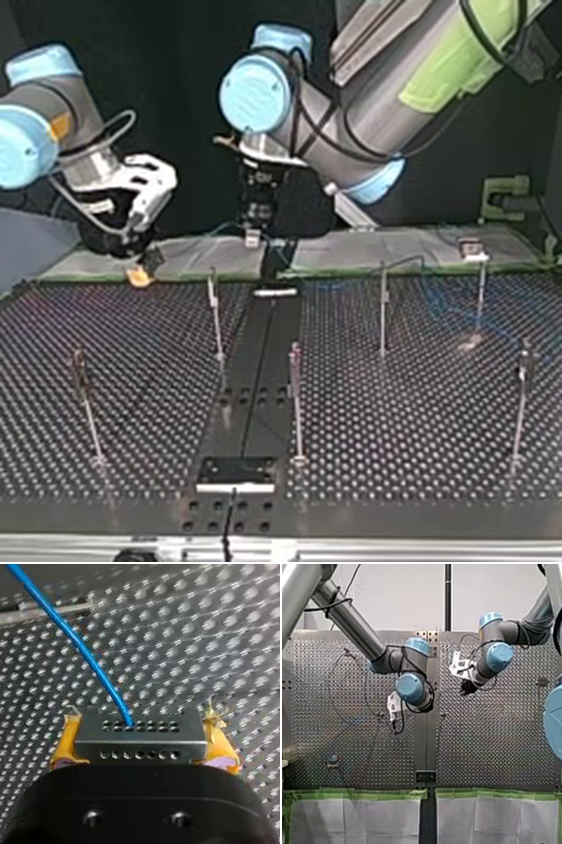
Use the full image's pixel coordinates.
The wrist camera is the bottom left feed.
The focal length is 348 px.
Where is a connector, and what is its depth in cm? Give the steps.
Position in the image: (140, 746)
Edge pixels: (75, 736), (204, 736)
Size in pixels = 204 - 75 = 129 px
True size ≈ 4.3 cm
Depth = focal length · true size / size in pixels = 348 · 4.3 / 129 = 11.6 cm
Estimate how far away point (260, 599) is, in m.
0.31
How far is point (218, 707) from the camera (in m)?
0.35
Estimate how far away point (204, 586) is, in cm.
31.8
